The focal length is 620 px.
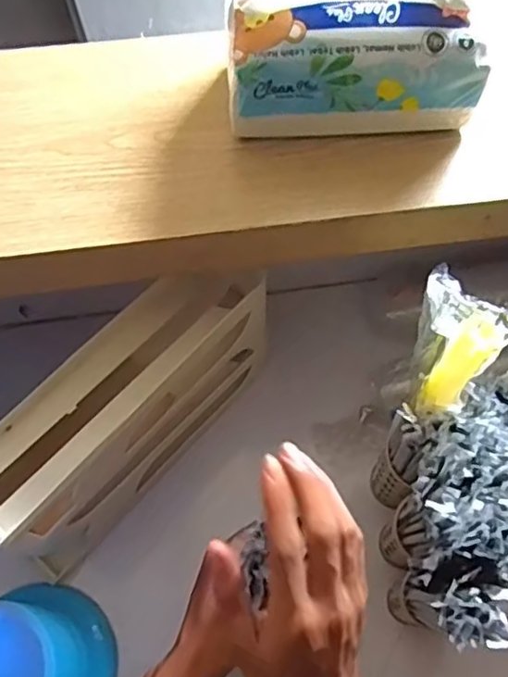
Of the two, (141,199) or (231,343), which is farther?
(231,343)

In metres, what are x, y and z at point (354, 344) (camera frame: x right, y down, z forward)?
(0.115, 0.006, 0.698)

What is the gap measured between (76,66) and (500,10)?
36.2cm

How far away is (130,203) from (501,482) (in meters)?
0.325

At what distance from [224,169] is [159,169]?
0.156 ft

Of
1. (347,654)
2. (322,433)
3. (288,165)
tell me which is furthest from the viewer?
(322,433)

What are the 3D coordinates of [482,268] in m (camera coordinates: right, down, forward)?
(0.257, -0.079, 0.684)

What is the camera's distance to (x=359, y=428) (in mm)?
649

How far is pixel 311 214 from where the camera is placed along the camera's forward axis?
1.431ft

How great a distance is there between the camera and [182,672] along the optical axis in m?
0.459

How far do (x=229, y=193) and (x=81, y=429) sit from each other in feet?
0.710

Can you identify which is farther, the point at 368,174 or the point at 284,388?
the point at 284,388

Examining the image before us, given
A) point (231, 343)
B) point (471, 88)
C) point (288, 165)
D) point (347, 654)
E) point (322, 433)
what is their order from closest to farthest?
point (347, 654), point (471, 88), point (288, 165), point (231, 343), point (322, 433)

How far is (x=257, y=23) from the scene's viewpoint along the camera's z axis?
0.405 meters

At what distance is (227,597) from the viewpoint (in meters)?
0.358

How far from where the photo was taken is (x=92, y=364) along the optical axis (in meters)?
0.512

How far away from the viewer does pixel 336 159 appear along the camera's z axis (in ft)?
1.504

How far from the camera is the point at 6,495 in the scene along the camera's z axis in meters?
0.476

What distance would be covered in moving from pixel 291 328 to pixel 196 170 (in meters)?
0.294

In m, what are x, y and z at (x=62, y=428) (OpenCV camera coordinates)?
(-0.150, 0.070, 0.495)

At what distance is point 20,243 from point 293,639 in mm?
305

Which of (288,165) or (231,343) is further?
(231,343)

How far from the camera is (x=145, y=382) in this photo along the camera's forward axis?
503mm
